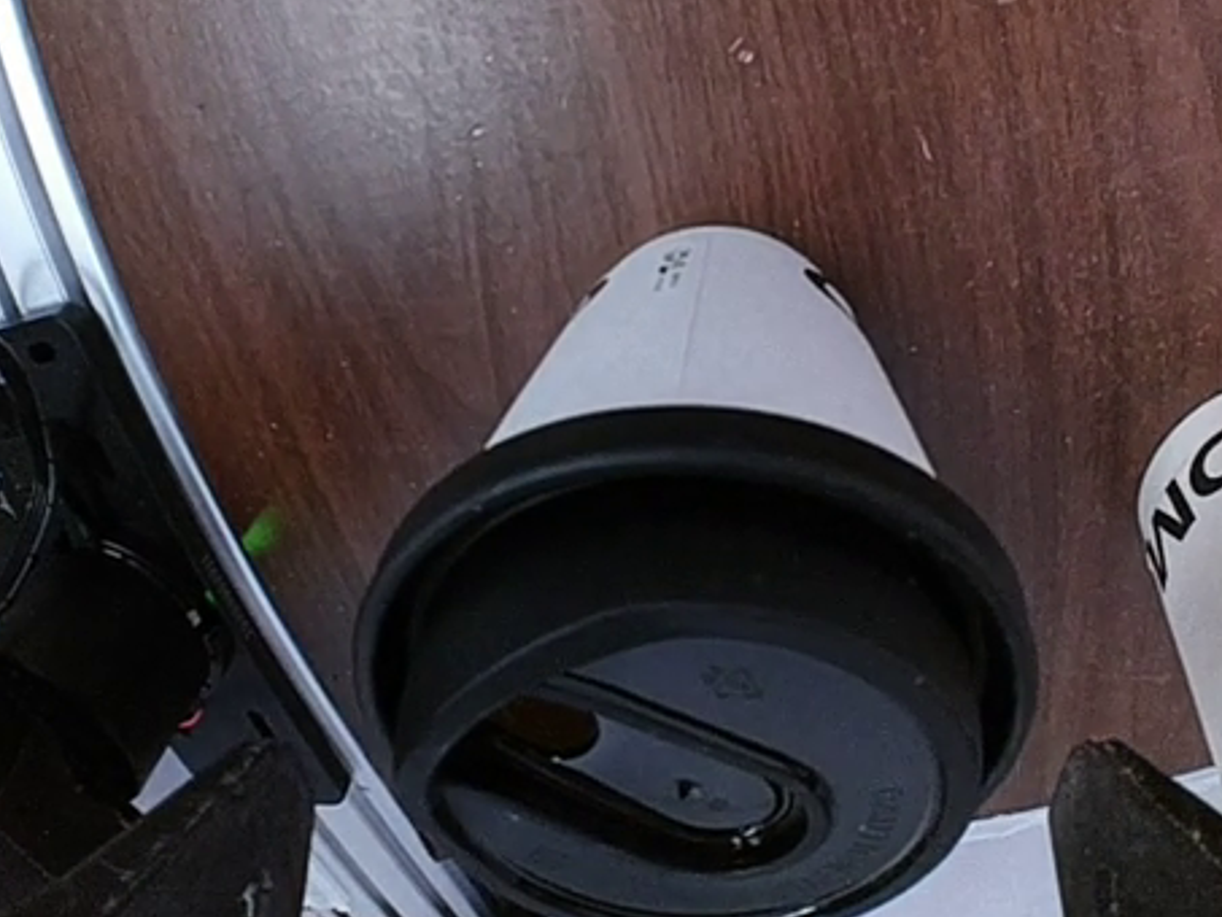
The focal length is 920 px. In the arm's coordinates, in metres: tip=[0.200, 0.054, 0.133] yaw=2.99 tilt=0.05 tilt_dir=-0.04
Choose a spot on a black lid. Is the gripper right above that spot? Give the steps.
Black lid: pixel (697, 664)
Going straight down, the gripper lands at: (683, 774)
Gap right in the image: about 0.001 m
Gap up in the image: about 0.020 m
Image right, in the arm's axes = (cos(yaw), sin(yaw)) = (cos(2.99), sin(2.99)) = (-0.989, 0.151)
Image up, in the arm's axes = (-sin(yaw), cos(yaw)) = (-0.151, -0.989)
Move = gap right * image right + gap up * image up = 0.001 * (-0.989, 0.151) + 0.020 * (-0.151, -0.989) = (-0.004, -0.020) m
Target = tip + move = (0.200, 0.054) + (-0.004, -0.020) = (0.196, 0.034) m
Length of the move = sqrt((-0.004)^2 + (-0.020)^2) = 0.02040 m
Lined up (within 0.02 m)? 0.02040 >= 0.02, so no
